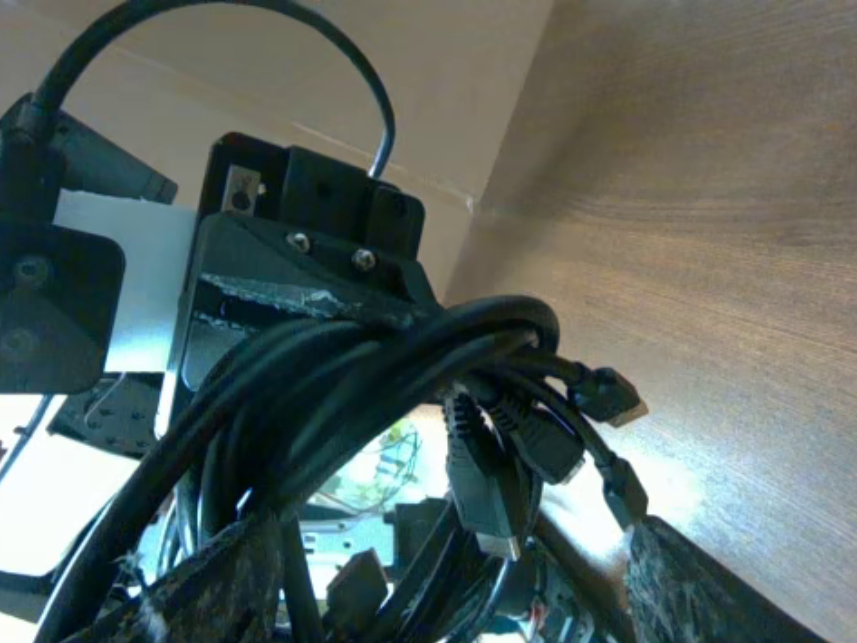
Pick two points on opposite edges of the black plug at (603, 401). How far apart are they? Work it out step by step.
Physical size ≈ 1.5 cm
Endpoints: (589, 416), (626, 379)
Size in the image = √((626 − 589)² + (416 − 379)²) = 52 px
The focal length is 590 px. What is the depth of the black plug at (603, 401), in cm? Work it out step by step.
Depth = focal length × physical size ÷ size in the image = 590 × 1.5 ÷ 52 = 17.0 cm
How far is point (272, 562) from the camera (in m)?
0.090
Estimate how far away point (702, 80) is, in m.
0.580
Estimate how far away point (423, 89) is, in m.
0.957
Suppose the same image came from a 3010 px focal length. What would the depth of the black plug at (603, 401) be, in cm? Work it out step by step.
Depth = focal length × physical size ÷ size in the image = 3010 × 1.5 ÷ 52 = 86.8 cm
